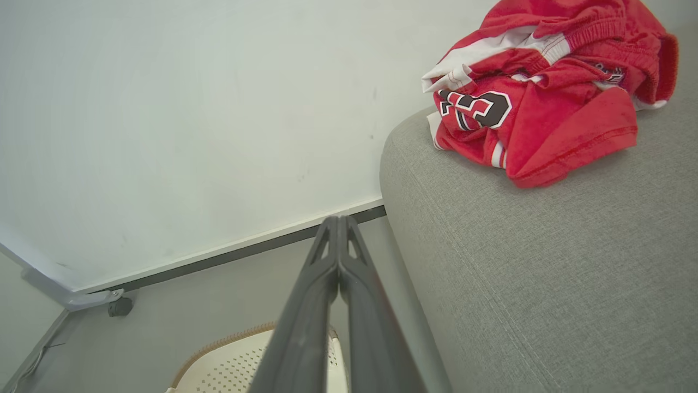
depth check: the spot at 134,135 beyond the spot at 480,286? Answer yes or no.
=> yes
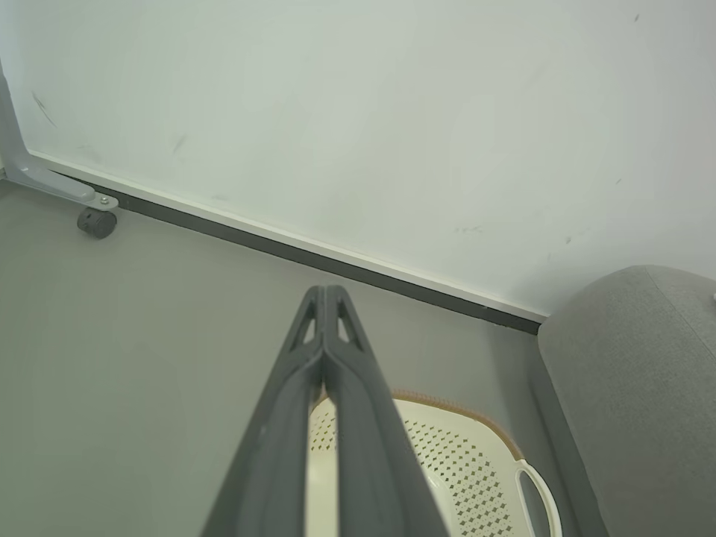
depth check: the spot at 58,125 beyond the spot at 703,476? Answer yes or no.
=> yes
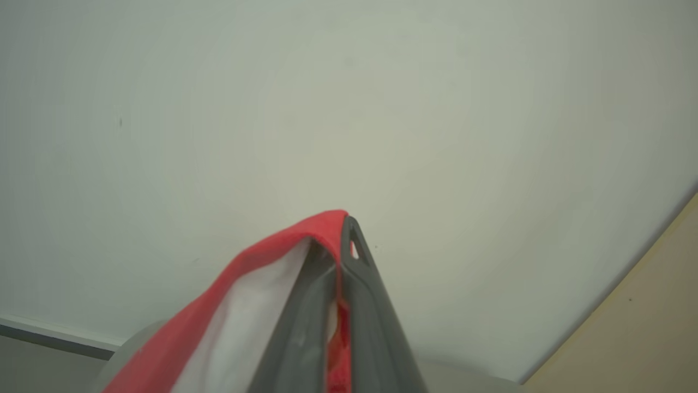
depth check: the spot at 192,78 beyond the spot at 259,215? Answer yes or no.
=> no
